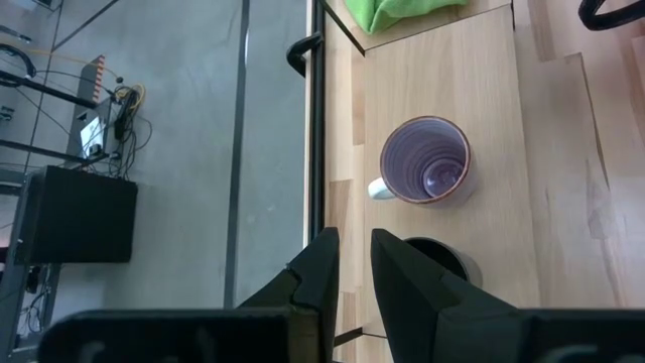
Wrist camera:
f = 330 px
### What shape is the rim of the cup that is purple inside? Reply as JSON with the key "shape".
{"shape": "round"}

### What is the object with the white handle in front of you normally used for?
It is normally used for holding drinks.

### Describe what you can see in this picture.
Looking down past black gripper fingers, I see a purple-lined mug and a dark round container on a light wooden surface, with a green cloth at the top and a grey floor with cables and equipment to the left.

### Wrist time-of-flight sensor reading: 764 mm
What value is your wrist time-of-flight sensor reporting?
The wrist time-of-flight sensor is reporting 764 mm.

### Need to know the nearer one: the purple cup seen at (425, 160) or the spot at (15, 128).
The purple cup seen at (425, 160).

